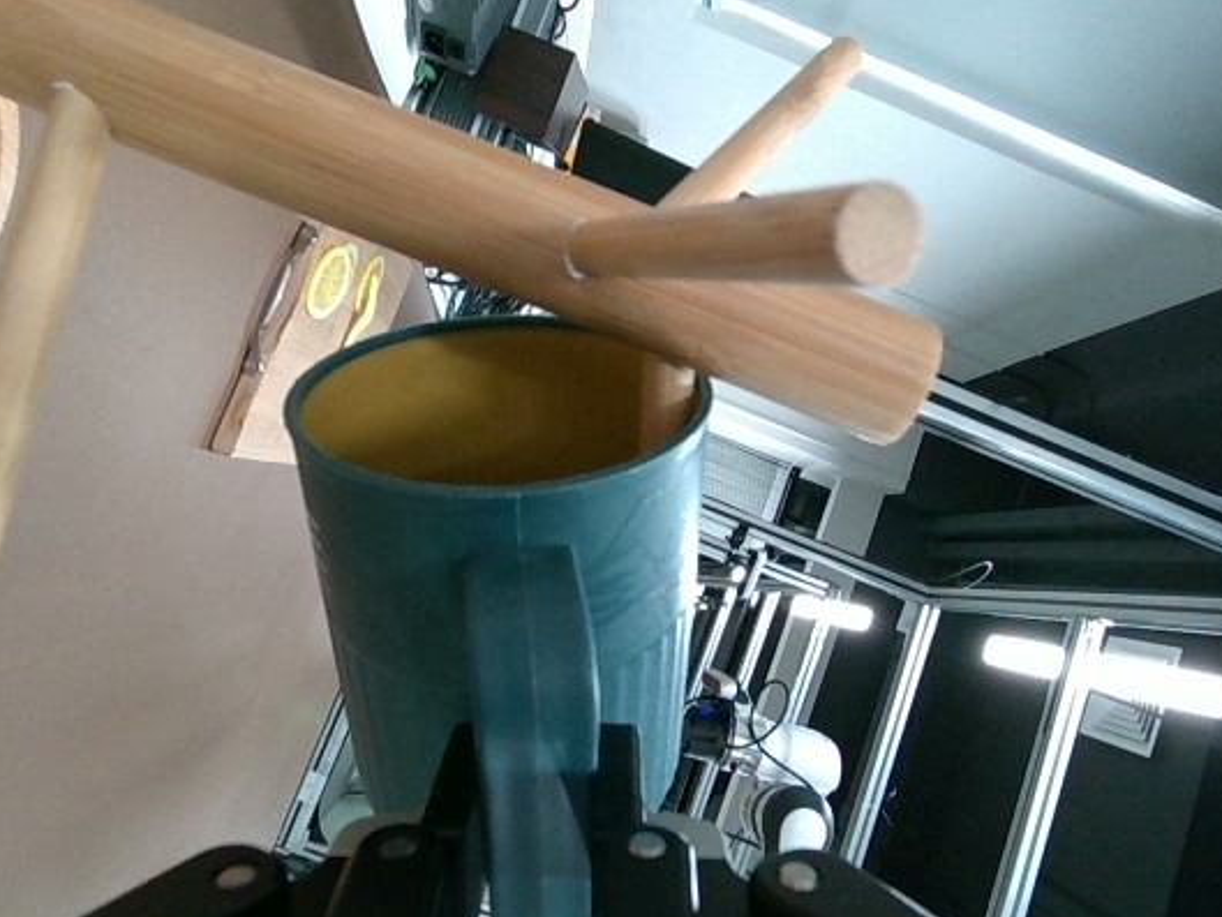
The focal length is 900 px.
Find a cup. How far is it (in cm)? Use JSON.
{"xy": [502, 507], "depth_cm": 13.5}
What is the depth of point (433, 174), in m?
0.157
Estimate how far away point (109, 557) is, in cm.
54.8
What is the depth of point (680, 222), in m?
0.130
